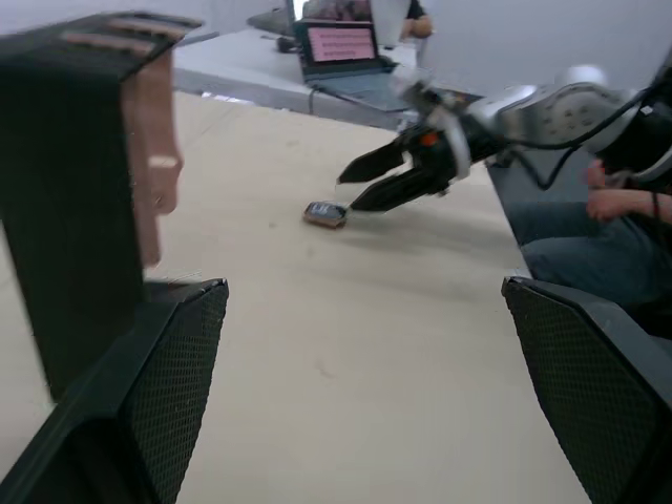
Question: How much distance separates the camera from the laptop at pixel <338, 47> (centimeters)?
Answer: 103.0 cm

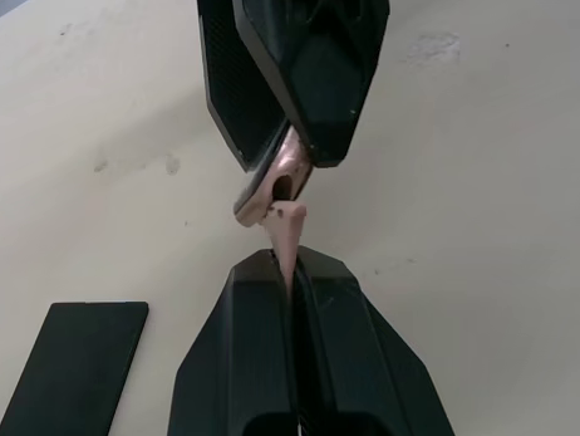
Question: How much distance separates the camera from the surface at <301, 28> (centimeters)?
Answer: 8.3 cm

